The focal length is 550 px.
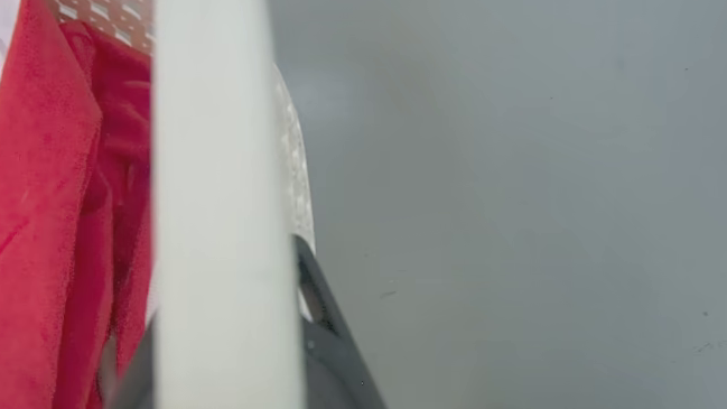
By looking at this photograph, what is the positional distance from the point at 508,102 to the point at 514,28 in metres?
0.051

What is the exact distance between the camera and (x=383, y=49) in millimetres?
388

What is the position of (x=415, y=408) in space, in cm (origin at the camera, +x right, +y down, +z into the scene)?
(2.8, 12.1, 35.3)

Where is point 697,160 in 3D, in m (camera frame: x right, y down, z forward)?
(0.191, -0.027, 0.366)

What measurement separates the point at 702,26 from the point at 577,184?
4.99 inches

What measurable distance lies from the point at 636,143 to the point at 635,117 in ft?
0.056

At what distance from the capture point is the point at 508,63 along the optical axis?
1.256ft

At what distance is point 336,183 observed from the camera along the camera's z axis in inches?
14.74

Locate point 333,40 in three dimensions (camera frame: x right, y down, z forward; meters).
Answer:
(-0.021, -0.116, 0.389)

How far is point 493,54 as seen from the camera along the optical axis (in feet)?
1.260

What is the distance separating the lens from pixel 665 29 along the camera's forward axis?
1.245 ft

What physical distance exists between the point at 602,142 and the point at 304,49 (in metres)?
0.197

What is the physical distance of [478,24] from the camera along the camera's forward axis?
0.386m

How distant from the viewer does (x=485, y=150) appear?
1.229ft

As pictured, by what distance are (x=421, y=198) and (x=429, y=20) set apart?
124 mm

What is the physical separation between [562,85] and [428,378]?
0.201m

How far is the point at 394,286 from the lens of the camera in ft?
1.185

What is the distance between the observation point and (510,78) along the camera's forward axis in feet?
1.252
